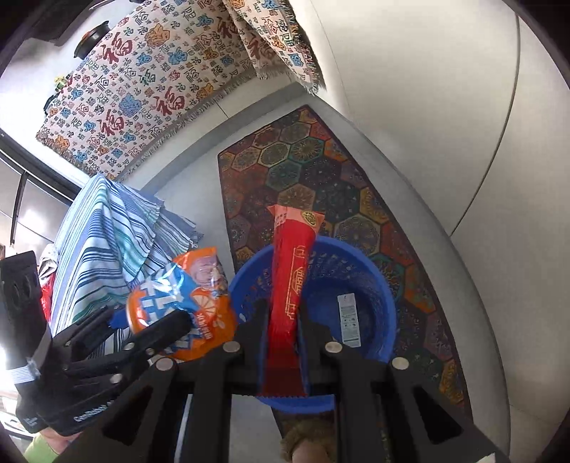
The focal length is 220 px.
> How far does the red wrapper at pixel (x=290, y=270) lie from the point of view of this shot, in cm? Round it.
Roughly 11 centimeters.
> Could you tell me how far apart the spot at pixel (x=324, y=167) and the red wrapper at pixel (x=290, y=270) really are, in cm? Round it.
About 60 centimeters.
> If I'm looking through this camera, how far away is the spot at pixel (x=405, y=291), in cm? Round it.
43 centimeters.
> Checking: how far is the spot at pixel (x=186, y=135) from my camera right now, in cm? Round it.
Around 80 centimeters.
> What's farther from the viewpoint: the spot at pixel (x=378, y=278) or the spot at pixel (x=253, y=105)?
The spot at pixel (x=253, y=105), it's more distant.
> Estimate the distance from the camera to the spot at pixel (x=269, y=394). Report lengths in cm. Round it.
About 8 centimeters from the camera.
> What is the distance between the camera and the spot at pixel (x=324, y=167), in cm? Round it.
It's 64 centimeters away.
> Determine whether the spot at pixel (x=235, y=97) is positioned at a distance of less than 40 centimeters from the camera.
No
